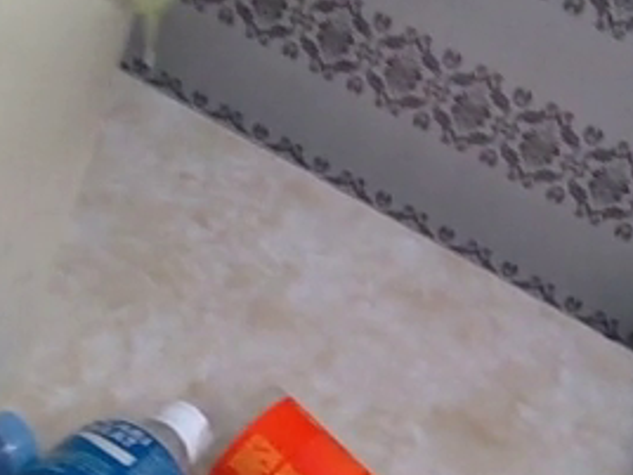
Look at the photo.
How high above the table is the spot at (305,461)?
Its height is 6.0 cm.
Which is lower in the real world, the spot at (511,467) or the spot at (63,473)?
It's the spot at (511,467).
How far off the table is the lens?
The camera is at 37.3 cm.
